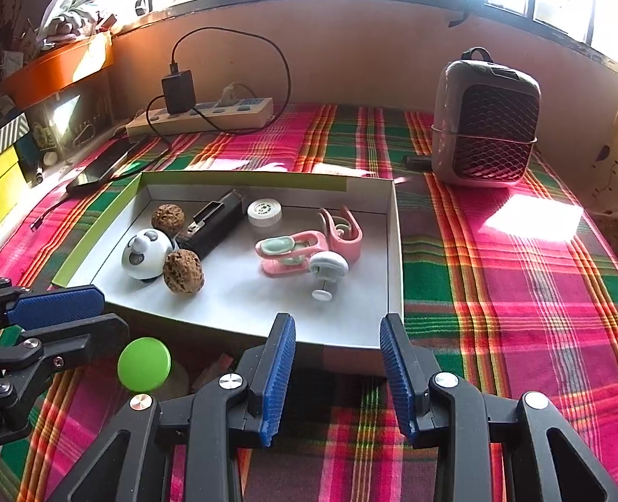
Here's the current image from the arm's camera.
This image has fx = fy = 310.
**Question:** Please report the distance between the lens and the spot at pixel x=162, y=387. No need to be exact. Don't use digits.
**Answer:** Thirteen centimetres.

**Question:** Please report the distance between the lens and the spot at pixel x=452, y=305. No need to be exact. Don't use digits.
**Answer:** Nineteen centimetres.

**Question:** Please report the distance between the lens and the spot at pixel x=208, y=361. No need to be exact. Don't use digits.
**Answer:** Seventeen centimetres.

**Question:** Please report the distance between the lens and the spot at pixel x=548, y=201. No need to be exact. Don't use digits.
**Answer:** Twenty-eight centimetres.

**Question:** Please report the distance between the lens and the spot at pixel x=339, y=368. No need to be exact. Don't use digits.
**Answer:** Fifteen centimetres.

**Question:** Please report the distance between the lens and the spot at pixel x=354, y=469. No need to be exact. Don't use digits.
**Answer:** Twelve centimetres.

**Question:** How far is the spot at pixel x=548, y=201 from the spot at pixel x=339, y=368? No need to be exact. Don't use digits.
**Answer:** Thirty-two centimetres.

